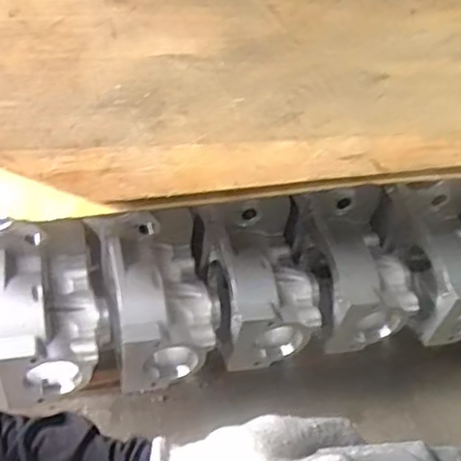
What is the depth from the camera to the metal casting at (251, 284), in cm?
91.9
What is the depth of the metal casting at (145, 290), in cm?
89.6
